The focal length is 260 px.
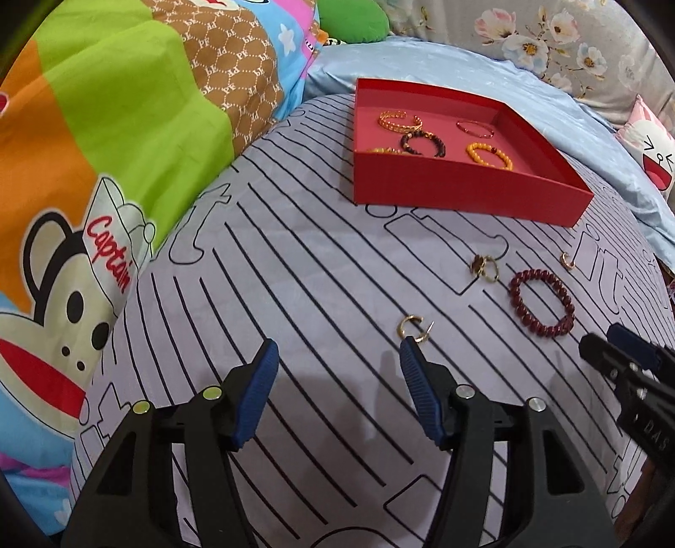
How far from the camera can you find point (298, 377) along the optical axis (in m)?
0.133

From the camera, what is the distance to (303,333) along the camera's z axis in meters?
0.147

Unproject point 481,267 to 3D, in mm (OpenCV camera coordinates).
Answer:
(102, -5, 164)

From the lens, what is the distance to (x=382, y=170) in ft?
0.567

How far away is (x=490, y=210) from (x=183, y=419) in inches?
9.63

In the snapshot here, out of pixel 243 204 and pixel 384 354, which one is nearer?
pixel 384 354

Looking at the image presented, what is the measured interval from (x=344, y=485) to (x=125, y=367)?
160 millimetres

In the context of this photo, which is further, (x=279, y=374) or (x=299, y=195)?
(x=299, y=195)

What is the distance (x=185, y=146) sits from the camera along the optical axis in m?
0.201

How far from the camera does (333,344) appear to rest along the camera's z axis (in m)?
0.143

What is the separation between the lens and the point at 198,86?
201mm

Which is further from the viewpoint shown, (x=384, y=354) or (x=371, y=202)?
(x=371, y=202)

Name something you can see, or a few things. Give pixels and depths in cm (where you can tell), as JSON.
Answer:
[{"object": "dark red bead bracelet", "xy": [515, 295]}, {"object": "red box", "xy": [464, 189], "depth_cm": 17.8}, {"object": "light blue blanket", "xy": [464, 63]}, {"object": "colourful cartoon quilt", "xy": [105, 147]}, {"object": "gold ring", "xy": [484, 267]}]

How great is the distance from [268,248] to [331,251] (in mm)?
45

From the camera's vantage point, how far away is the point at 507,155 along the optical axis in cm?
26.3

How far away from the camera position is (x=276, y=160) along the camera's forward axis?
0.243 meters

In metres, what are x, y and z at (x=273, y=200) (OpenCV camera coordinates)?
(-0.053, -0.063, 0.208)

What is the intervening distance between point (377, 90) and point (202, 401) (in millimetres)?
402
